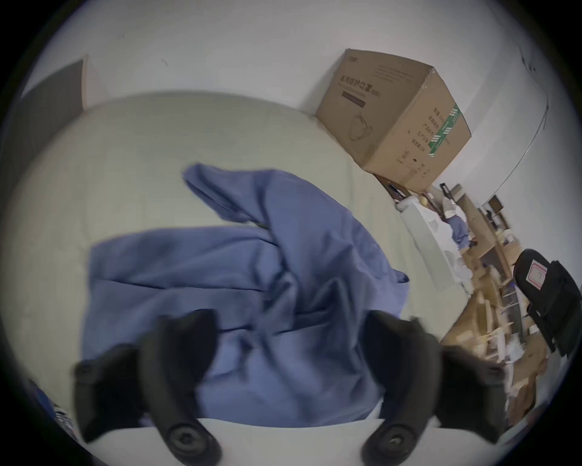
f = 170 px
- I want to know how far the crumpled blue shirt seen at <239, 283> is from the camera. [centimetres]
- 19.2 centimetres
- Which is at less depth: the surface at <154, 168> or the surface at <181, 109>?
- The surface at <154, 168>
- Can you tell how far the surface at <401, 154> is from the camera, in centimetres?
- 54.9 centimetres
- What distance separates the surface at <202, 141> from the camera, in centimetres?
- 33.8 centimetres
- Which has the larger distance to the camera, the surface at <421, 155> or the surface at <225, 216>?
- The surface at <421, 155>
